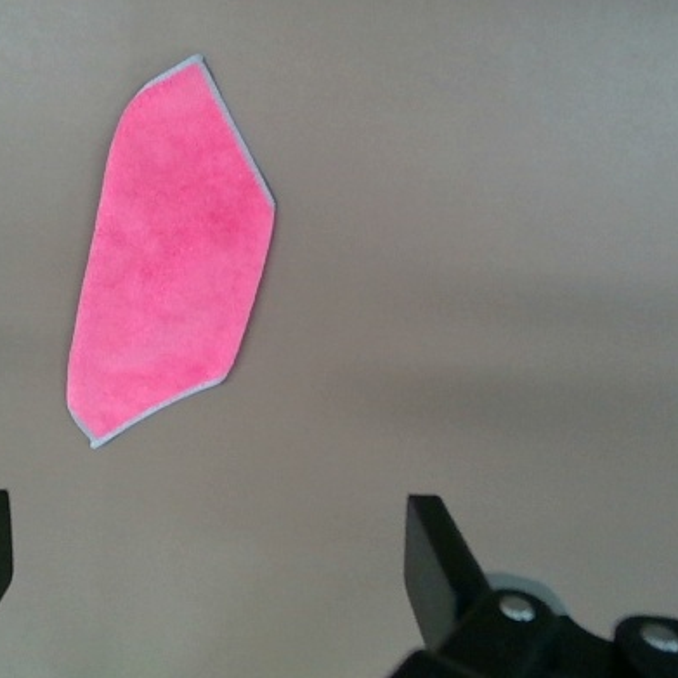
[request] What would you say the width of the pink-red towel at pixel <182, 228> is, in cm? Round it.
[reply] 14 centimeters
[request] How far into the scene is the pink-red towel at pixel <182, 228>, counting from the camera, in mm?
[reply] 540 millimeters
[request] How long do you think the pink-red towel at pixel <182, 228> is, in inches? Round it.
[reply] 11 inches
